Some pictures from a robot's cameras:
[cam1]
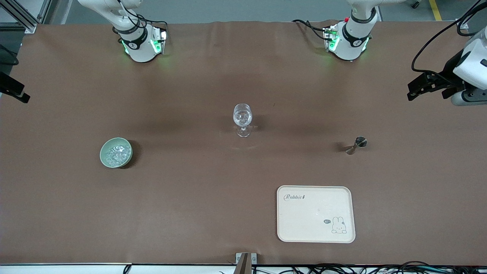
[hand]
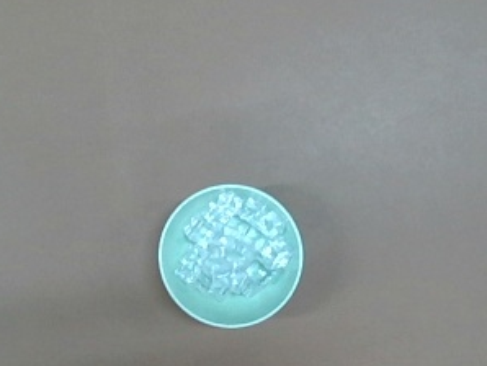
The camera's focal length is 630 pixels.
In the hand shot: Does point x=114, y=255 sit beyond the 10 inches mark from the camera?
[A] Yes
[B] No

A

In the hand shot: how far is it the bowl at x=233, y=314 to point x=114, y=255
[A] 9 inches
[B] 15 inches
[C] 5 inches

C

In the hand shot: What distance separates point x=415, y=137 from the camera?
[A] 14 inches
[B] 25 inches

B

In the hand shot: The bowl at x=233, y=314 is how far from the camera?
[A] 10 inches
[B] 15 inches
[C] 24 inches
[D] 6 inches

C

